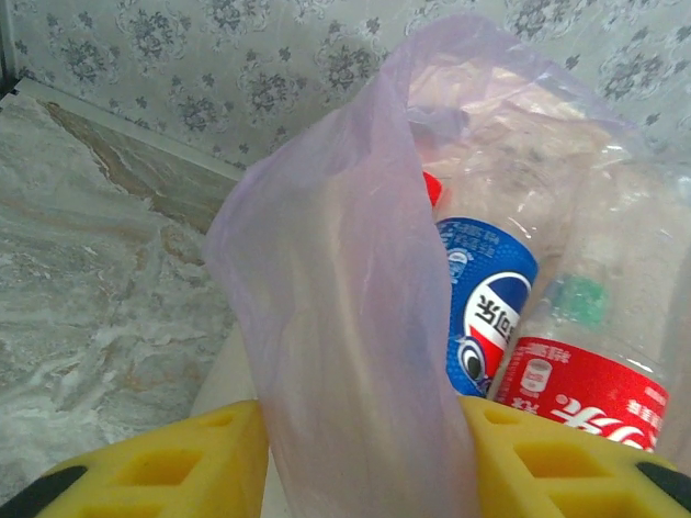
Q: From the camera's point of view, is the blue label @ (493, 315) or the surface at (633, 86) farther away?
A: the surface at (633, 86)
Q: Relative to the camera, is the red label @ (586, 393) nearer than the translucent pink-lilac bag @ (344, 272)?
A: nope
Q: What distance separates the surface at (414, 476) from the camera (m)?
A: 0.078m
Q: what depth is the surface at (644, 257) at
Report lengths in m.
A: 0.223m
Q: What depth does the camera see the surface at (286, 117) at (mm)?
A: 464mm
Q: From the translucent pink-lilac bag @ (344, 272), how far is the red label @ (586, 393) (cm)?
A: 12.7cm
